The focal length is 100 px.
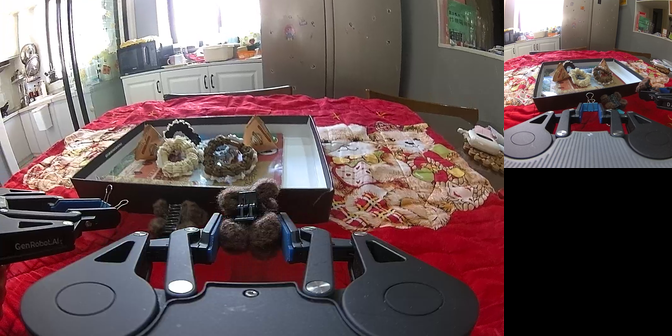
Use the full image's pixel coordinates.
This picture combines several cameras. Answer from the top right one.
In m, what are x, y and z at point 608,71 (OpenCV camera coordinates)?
(0.069, -0.045, 0.327)

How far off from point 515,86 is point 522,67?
6.59 inches

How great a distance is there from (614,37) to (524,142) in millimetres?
1733

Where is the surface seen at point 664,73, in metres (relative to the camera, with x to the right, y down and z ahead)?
(0.525, -0.067, 0.502)

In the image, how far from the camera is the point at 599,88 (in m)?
0.277

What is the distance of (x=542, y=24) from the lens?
1.635 m

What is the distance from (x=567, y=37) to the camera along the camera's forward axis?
127.8 cm

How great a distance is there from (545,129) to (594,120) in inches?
5.48

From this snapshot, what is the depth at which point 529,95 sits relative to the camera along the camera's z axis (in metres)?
0.236

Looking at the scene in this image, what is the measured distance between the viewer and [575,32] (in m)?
1.270

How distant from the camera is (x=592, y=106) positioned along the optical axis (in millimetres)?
137

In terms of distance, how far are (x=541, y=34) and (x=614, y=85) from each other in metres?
1.803

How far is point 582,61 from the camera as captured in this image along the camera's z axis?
1.290ft

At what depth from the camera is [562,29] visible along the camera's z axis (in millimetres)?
1190

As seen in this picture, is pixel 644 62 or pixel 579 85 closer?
pixel 579 85

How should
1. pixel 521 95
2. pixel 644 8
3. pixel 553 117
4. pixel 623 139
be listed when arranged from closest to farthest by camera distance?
pixel 623 139 < pixel 553 117 < pixel 521 95 < pixel 644 8

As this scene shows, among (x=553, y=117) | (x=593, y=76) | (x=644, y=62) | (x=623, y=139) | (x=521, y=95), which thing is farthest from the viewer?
(x=644, y=62)

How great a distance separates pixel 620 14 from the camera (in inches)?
50.80

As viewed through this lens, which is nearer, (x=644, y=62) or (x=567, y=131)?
(x=567, y=131)

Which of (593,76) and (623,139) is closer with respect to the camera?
(623,139)

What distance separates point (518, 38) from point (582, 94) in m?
2.019

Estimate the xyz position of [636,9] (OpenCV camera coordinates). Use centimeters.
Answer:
(70.8, -111.0, 97.1)

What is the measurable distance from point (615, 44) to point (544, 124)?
1.832 m
